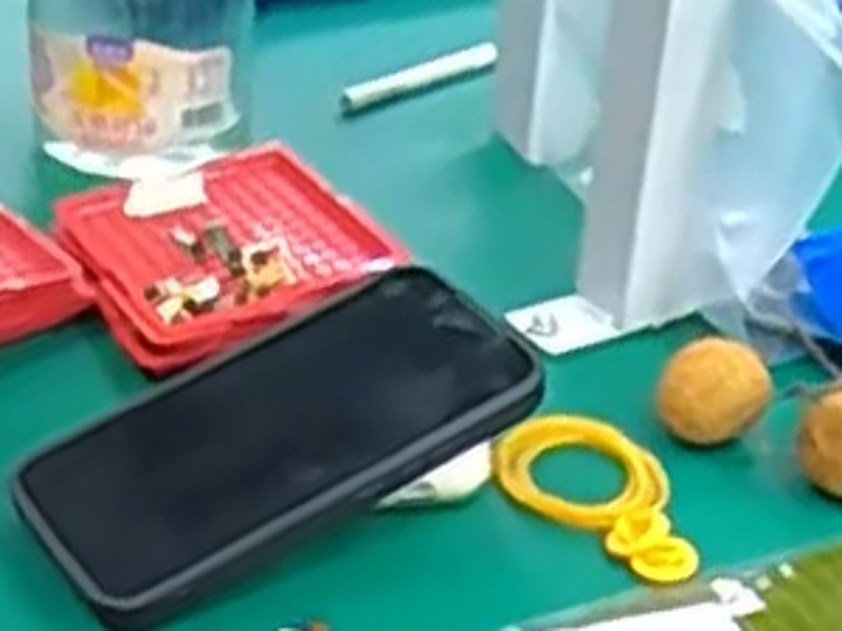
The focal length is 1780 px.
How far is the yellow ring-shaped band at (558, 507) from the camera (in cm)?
58.2
